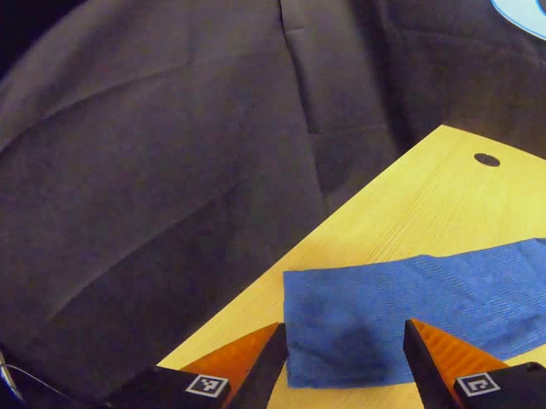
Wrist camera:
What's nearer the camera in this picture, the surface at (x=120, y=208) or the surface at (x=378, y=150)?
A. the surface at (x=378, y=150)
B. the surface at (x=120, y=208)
B.
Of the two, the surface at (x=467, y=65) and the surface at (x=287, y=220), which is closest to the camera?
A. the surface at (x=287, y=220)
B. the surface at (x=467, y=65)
B.
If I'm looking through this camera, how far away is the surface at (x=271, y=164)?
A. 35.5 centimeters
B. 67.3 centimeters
B.
